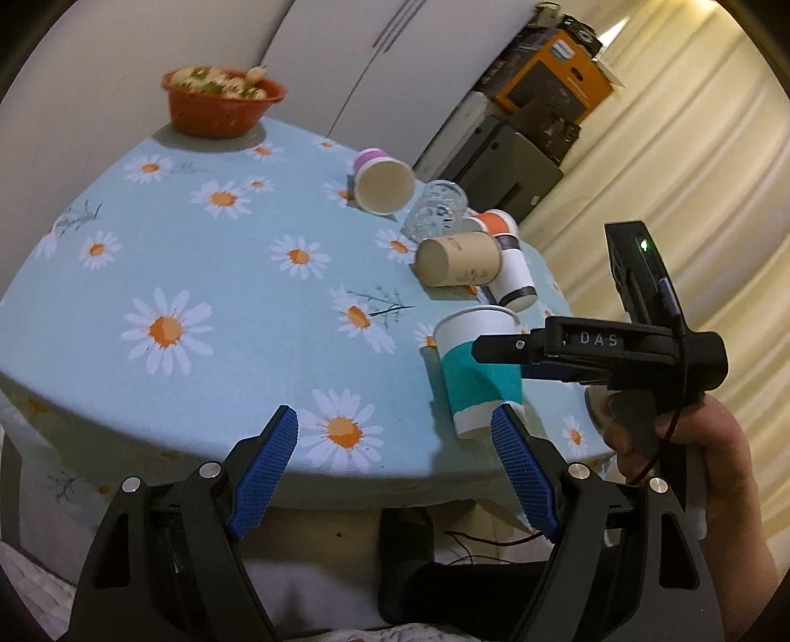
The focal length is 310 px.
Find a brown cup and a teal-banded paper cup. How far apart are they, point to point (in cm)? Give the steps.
Brown cup: pixel (467, 257), depth ≈ 30.9 cm
Teal-banded paper cup: pixel (478, 388), depth ≈ 20.8 cm
Difference in the image plane ≈ 11.9 cm
Depth difference = 30.9 - 20.8 = 10.1 cm
Straight-line distance = √(difference in the image plane² + depth difference²) = √(11.9² + 10.1²) = 15.6 cm
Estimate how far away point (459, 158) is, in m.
1.243
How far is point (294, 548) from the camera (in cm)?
42.3
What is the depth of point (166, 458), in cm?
12.9
